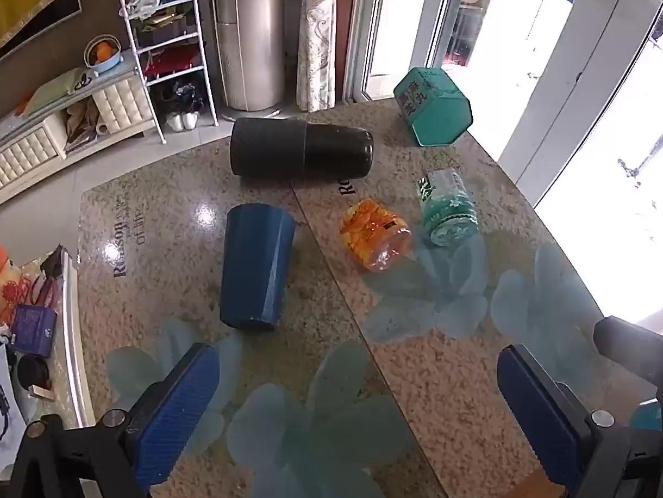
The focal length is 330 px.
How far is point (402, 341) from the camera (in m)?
0.349
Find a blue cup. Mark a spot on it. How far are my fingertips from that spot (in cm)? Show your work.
Where the fingertips would meet: at (362, 338), depth ≈ 13.1 cm
Blue cup: at (260, 232), depth ≈ 31.8 cm
Forward = object depth - fingertip depth = 31.8 - 13.1 = 18.7 cm
Right of the fingertips ≈ -10.1 cm
Down from the fingertips ≈ -5.4 cm
Total distance = √(forward² + right² + down²) = √(18.7² + (-10.1)² + (-5.4)²) = 21.9 cm
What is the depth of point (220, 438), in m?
0.272
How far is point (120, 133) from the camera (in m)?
1.360
